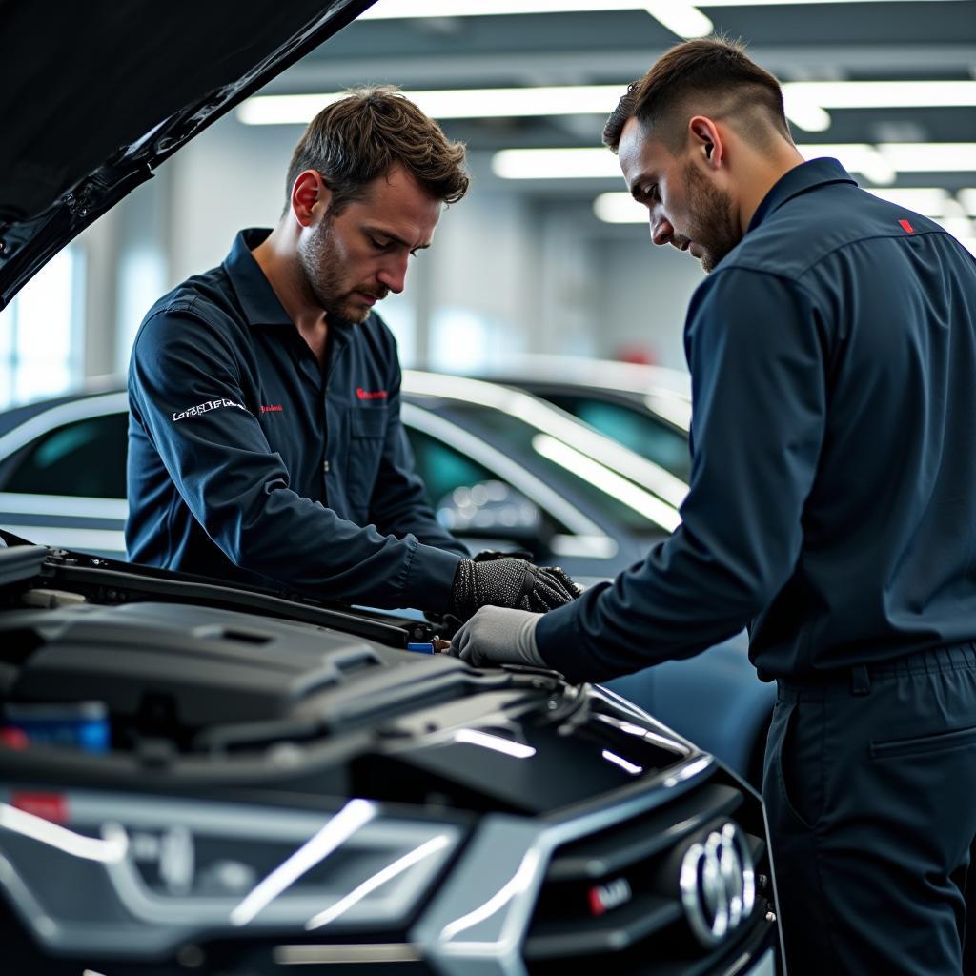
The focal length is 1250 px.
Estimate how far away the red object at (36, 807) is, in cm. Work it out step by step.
Endpoints: (9, 801), (68, 810)
Actual span ~ 4.8 cm
Span in the image = sqrt((68 - 9)**2 + (810 - 801)**2) = 60 px
Depth = focal length * actual span / span in the image = 1250 * 4.8 / 60 = 100.0 cm
